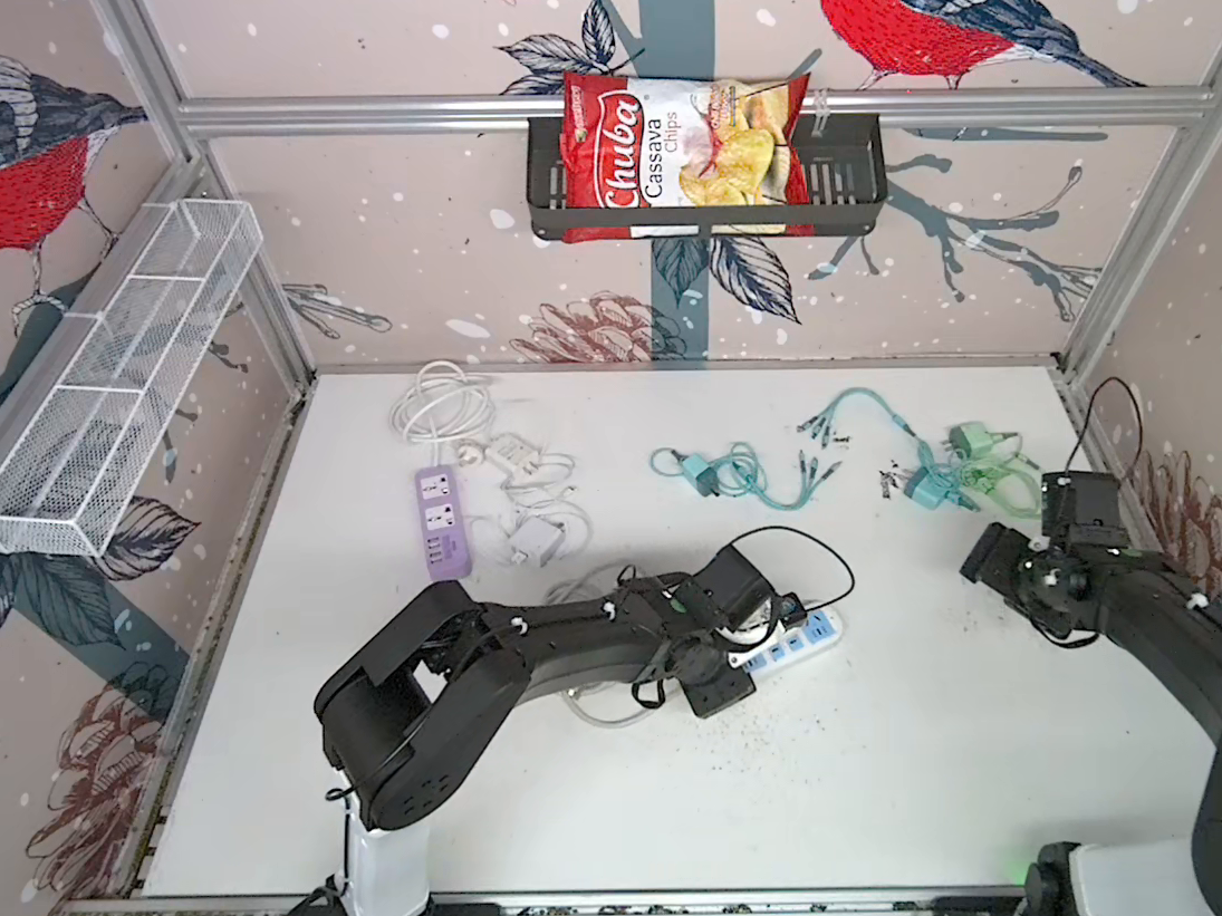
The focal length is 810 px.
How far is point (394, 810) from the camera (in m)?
0.478
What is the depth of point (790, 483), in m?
1.106
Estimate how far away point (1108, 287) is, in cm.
117.4
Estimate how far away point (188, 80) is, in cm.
95.0
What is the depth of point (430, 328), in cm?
124.0
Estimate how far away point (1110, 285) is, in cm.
116.7
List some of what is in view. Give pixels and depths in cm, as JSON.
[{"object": "white coiled charger cable", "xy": [454, 406], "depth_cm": 118.7}, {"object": "teal multi-head charging cable", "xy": [820, 426], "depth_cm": 116.3}, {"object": "red cassava chips bag", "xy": [627, 141], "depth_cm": 90.7}, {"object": "white charger adapter with cable", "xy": [546, 523], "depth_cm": 103.4}]
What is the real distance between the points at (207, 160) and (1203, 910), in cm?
118.3
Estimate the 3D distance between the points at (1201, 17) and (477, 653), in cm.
103.0
